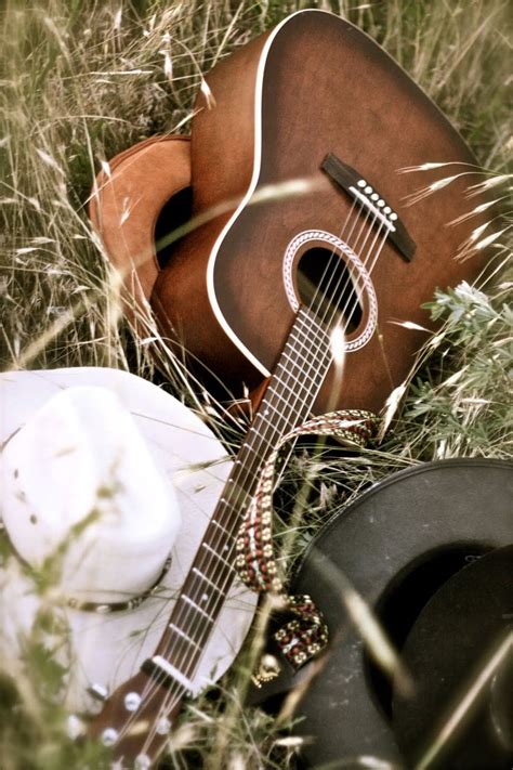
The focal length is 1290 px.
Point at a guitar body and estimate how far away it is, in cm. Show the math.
Position in the image: (272, 235)
Endpoints: (317, 410), (340, 21)
Apparent span = √((340 - 317)² + (410 - 21)²) = 390 px
Real span ≈ 49.4 cm
Depth = focal length × real span / apparent span = 1290 × 49.4 / 390 = 163.4 cm
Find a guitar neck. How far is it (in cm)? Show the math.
Position in the image: (215, 555)
Endpoints: (125, 759), (319, 324)
Apparent span = √((319 - 125)² + (759 - 324)²) = 476 px
Real span ≈ 50.1 cm
Depth = focal length × real span / apparent span = 1290 × 50.1 / 476 = 135.8 cm
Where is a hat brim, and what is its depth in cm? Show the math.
Position in the image: (139, 211)
Endpoints: (128, 317), (152, 138)
Apparent span = √((152 - 128)² + (317 - 138)²) = 181 px
Real span ≈ 23.2 cm
Depth = focal length × real span / apparent span = 1290 × 23.2 / 181 = 165.3 cm
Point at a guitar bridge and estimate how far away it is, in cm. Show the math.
Position in the image: (370, 203)
Endpoints: (327, 155), (413, 252)
Apparent span = √((413 - 327)² + (252 - 155)²) = 130 px
Real span ≈ 16.7 cm
Depth = focal length × real span / apparent span = 1290 × 16.7 / 130 = 165.7 cm
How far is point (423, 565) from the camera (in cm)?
139.8
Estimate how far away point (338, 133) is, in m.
1.653
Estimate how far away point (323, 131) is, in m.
1.639
